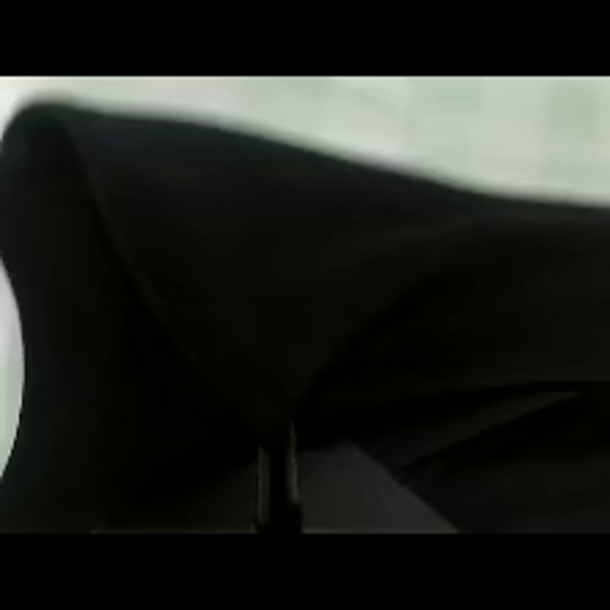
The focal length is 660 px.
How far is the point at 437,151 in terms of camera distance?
0.965 feet

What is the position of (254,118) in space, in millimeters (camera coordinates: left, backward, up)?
(12, -258, 78)

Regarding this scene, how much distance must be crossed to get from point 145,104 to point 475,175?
154 mm

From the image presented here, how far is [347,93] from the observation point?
27.3cm

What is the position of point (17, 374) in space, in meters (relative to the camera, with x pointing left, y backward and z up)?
(0.094, -0.231, -0.021)

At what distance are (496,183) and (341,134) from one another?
8.6 cm

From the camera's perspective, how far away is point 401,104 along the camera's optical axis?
0.29 metres

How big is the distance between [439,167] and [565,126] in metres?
0.08

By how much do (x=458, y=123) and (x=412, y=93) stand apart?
0.088ft

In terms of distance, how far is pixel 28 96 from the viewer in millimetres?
224

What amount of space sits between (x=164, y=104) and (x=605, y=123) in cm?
23.0

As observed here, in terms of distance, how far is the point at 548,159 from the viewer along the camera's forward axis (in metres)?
0.32

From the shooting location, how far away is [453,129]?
296mm

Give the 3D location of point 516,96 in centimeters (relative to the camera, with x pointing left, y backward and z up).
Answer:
(-11.0, -31.1, 10.4)

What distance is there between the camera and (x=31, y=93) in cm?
22.4

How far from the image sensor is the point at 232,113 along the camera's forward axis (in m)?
0.25

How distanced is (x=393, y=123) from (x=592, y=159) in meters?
0.12

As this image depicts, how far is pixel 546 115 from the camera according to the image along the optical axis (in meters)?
0.32
